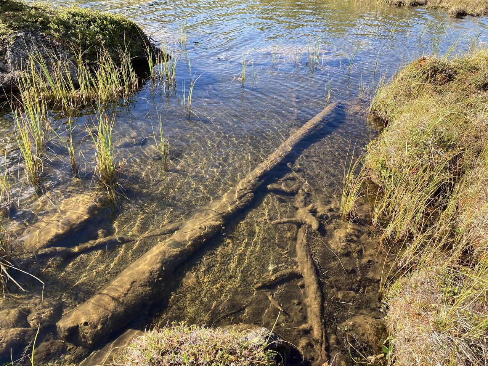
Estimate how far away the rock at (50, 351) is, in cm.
338.3
